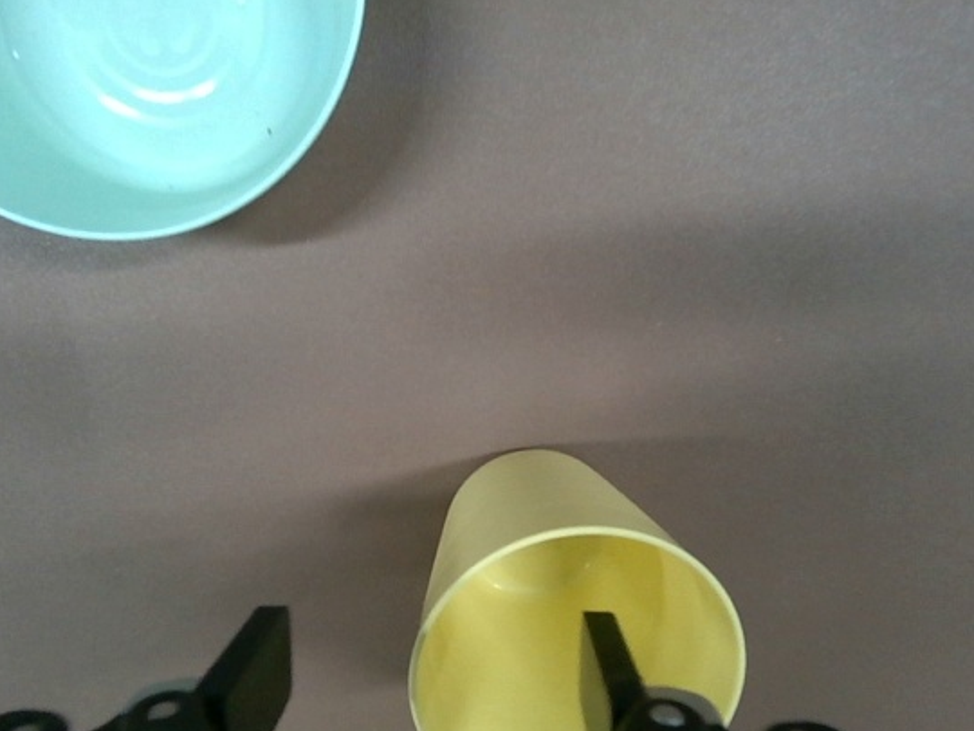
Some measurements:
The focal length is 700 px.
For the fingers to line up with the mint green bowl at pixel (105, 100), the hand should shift nine centimetres to the left.
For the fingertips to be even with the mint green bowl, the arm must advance four centimetres.
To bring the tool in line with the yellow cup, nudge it right.
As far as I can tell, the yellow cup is fifteen centimetres from the camera.
